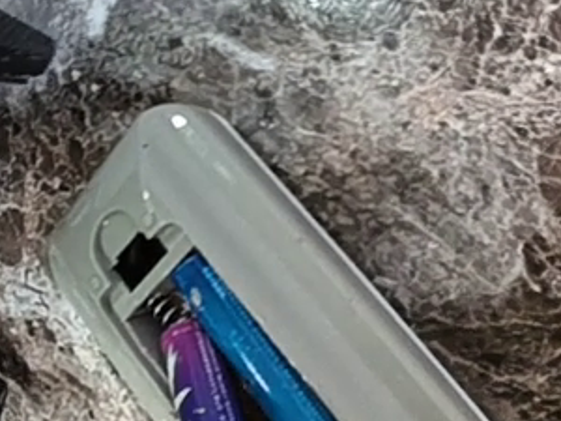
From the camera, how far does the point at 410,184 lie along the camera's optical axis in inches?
4.49

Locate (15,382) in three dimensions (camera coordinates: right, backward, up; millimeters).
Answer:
(-71, -159, -48)

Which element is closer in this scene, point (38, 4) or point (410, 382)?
point (410, 382)

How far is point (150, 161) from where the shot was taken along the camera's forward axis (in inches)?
4.44

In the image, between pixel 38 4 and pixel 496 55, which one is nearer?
pixel 496 55

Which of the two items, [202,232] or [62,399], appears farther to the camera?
[62,399]

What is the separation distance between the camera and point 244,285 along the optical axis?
0.348ft

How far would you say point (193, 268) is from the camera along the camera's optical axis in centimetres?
11.1

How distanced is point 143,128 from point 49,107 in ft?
0.17

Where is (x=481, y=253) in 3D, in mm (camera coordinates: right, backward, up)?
(35, -109, -8)

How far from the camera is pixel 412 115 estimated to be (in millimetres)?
113

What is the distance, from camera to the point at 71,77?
14.8 cm

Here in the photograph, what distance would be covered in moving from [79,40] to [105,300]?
6.8 cm

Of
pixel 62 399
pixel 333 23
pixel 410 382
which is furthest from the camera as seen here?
pixel 62 399

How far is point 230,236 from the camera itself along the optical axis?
0.352 feet

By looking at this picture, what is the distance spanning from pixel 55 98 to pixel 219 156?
0.209ft

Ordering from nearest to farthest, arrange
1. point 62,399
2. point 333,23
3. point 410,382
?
point 410,382 → point 333,23 → point 62,399

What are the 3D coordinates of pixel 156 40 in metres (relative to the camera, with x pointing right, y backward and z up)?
(-0.027, -0.137, 0.038)

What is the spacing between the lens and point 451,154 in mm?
110

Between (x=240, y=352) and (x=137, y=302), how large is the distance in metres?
0.02

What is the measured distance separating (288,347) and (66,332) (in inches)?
2.85

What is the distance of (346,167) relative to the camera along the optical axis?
0.12 metres

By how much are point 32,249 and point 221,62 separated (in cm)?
7.0
